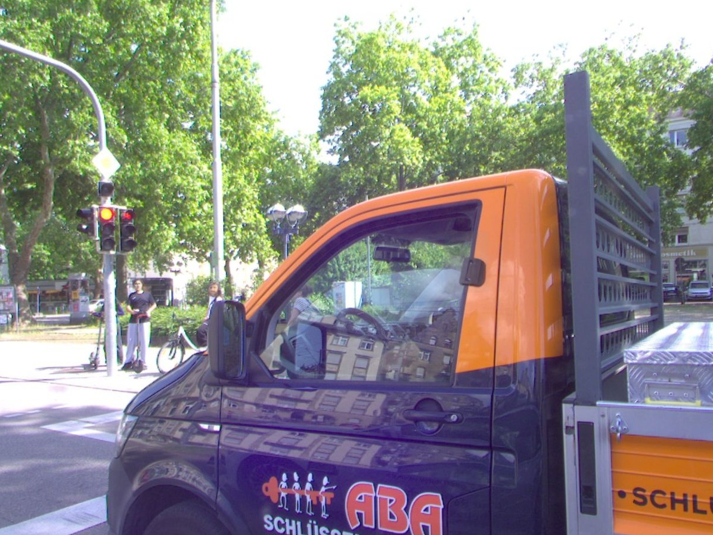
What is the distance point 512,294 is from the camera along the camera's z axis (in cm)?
176

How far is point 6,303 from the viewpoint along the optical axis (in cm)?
2492

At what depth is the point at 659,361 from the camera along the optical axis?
2.01m

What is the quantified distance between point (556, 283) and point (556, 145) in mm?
486

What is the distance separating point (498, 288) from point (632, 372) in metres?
1.67

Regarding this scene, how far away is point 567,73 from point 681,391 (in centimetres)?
215

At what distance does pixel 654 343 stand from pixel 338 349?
4.36 feet

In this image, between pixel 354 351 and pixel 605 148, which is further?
pixel 354 351

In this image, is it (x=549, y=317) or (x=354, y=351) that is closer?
(x=549, y=317)

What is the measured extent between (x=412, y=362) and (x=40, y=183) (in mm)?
35395

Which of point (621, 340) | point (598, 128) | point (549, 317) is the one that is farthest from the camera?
point (621, 340)

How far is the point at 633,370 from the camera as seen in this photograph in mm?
3059

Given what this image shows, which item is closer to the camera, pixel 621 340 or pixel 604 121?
pixel 604 121

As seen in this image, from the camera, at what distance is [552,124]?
1386 millimetres

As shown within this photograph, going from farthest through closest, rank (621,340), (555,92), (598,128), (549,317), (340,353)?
(340,353), (621,340), (549,317), (598,128), (555,92)

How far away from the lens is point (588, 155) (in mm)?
1550

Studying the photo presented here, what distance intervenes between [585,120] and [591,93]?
0.41 ft

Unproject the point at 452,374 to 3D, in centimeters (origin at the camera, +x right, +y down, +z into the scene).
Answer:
(58, 61, 344)

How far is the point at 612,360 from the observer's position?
2.22 m

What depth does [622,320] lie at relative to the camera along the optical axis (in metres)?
2.47

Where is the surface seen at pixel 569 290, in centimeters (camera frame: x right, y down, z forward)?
(52, 5, 142)

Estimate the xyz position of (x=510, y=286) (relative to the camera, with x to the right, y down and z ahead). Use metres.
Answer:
(0.48, 0.06, 1.80)

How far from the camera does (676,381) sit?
2.74 meters
